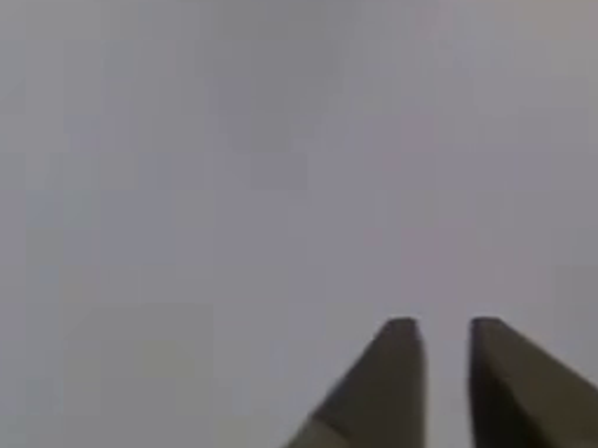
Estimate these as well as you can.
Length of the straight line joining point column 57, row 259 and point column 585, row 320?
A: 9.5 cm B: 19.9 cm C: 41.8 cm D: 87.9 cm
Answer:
B
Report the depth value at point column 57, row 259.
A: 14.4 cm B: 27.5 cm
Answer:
B
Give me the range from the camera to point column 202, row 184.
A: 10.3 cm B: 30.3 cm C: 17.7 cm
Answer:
B
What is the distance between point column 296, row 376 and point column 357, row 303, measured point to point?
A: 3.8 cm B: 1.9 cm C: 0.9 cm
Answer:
A
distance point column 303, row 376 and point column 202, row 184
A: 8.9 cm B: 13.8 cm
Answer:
A
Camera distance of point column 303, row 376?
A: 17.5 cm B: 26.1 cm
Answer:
B
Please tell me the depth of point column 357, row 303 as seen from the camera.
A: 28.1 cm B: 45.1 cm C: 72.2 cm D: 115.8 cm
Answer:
A
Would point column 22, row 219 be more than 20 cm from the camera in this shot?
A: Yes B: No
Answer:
A
